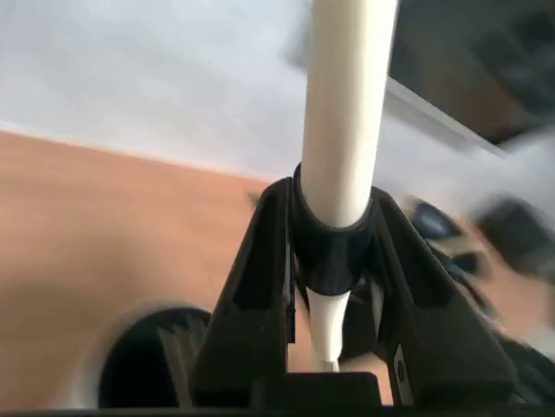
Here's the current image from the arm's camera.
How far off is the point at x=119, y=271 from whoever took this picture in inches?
21.9 inches
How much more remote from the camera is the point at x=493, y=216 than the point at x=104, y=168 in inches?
30.2 inches
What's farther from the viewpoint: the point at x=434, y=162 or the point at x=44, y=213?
the point at x=434, y=162
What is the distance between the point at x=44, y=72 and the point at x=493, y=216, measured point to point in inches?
59.0 inches
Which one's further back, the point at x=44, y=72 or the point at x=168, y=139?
the point at x=168, y=139
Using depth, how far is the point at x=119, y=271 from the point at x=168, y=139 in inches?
13.4 inches
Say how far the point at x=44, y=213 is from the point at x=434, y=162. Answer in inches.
44.9 inches
